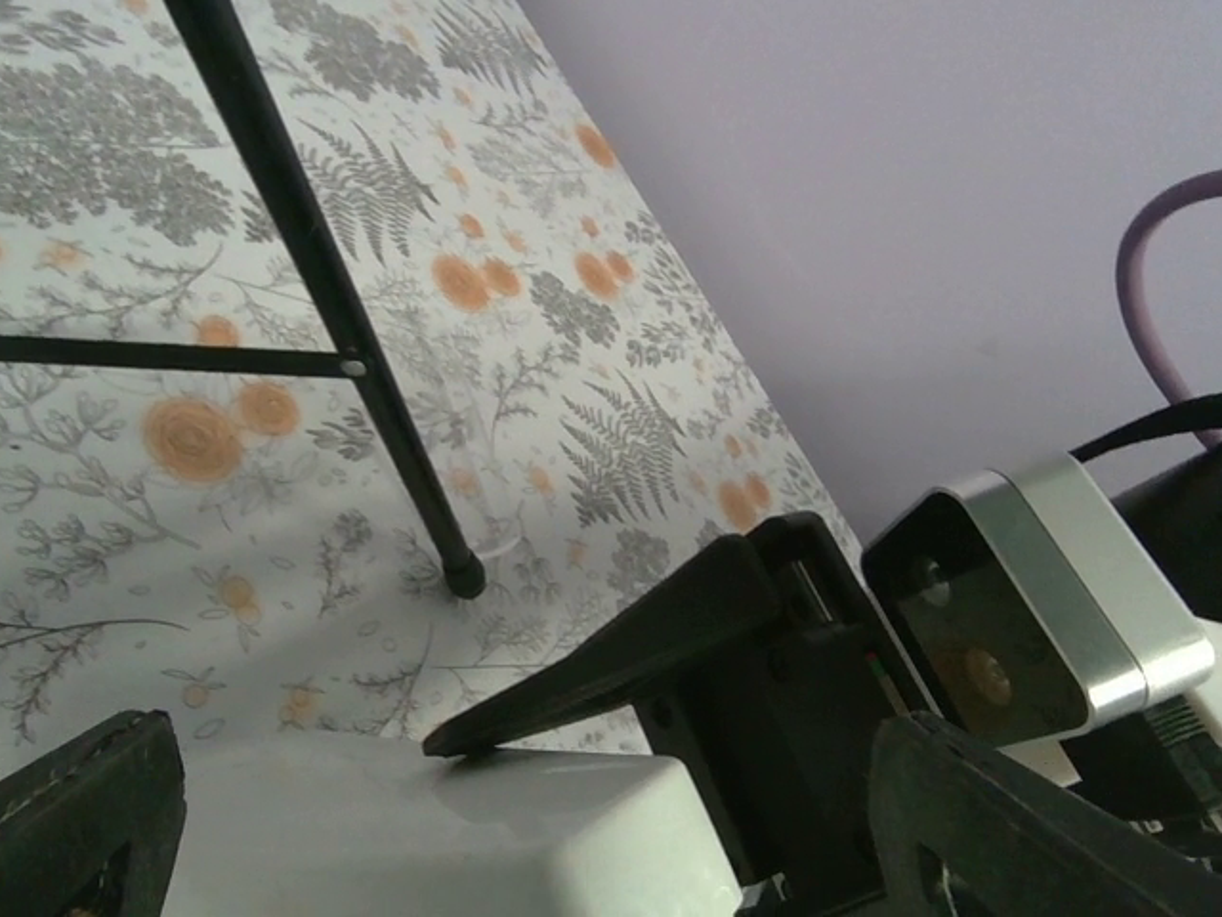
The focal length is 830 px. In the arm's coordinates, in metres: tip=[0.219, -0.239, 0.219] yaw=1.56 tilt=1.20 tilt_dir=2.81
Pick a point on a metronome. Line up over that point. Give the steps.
Metronome: pixel (466, 831)
Where the gripper would land: (316, 836)
Gap right in the image ≈ 0.015 m
Gap up in the image ≈ 0.000 m
Image right, in the arm's axes = (cos(yaw), sin(yaw)) = (cos(1.56), sin(1.56)) = (0.011, 1.000)
Image up, in the arm's axes = (-sin(yaw), cos(yaw)) = (-1.000, 0.011)
Move = gap right · image right + gap up · image up = 0.015 · (0.011, 1.000) + 0.000 · (-1.000, 0.011) = (0.000, 0.015) m
Target = tip + move = (0.219, -0.239) + (0.000, 0.015) = (0.219, -0.224) m
Length of the move = √(0.000² + 0.015²) = 0.015 m
Lined up before the move (within 0.02 m)? 0.015 < 0.02, so yes
